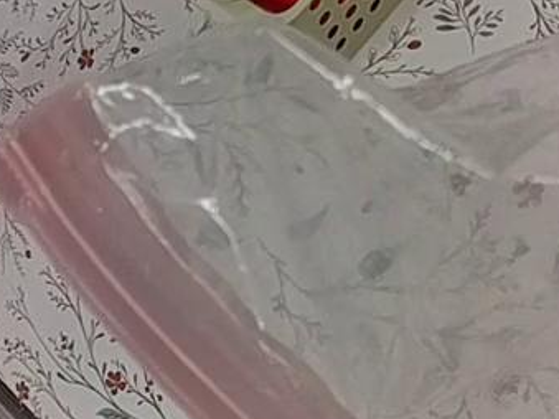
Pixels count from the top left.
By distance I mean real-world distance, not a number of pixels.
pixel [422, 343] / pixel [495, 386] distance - 43 mm
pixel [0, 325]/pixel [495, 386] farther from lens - Pixel [0, 325]
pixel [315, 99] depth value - 291 mm
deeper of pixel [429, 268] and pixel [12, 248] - Pixel [12, 248]
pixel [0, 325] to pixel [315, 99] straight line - 295 mm
